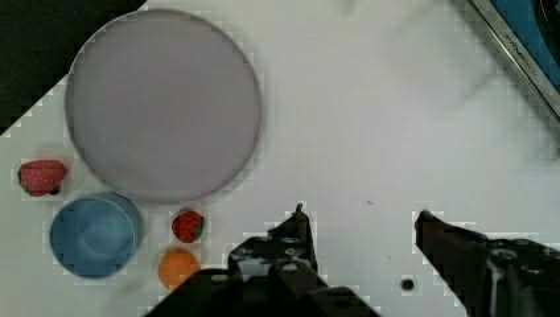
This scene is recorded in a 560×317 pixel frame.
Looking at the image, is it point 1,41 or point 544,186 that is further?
point 1,41

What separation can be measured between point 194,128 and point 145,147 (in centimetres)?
6.8

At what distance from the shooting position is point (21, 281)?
53.7 centimetres

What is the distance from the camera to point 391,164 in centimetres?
53.8

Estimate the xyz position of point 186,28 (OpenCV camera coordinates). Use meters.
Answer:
(-0.127, -0.161, 0.524)

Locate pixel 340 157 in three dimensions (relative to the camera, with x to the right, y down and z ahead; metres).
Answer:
(0.071, 0.005, 0.540)

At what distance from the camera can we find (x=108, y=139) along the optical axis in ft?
1.74

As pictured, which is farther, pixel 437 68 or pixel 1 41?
pixel 1 41

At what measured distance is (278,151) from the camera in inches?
21.31

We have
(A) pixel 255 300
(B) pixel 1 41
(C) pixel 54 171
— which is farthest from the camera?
(B) pixel 1 41

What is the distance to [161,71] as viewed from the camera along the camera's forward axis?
531 mm

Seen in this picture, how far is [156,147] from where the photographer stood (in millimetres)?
539

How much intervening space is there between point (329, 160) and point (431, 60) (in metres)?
0.19

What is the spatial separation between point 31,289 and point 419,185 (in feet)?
1.74

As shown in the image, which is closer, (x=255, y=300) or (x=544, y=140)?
(x=255, y=300)

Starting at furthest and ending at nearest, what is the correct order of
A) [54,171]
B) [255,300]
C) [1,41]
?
[1,41], [54,171], [255,300]

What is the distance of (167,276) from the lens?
50.5 cm

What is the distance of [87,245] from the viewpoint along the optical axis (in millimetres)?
526

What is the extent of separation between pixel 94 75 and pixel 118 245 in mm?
219

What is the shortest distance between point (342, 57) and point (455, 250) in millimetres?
429

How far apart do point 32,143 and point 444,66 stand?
21.86 inches

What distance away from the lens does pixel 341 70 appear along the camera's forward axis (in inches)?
21.45

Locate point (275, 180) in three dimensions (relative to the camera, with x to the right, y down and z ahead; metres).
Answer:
(-0.014, 0.035, 0.539)
